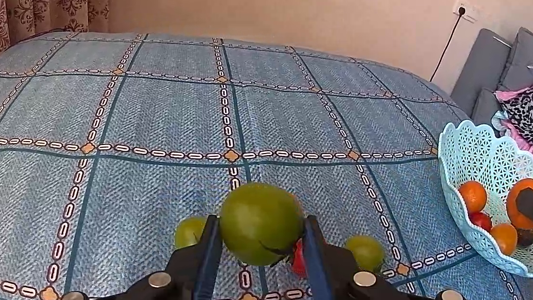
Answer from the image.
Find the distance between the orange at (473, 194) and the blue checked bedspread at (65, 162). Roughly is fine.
roughly 38cm
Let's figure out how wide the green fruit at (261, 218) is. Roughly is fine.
roughly 3cm
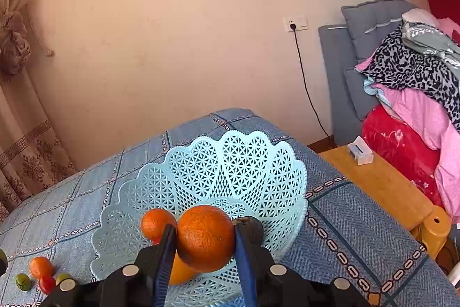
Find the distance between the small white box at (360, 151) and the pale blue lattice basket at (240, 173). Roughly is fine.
roughly 91cm
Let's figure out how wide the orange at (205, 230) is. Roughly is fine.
roughly 3cm
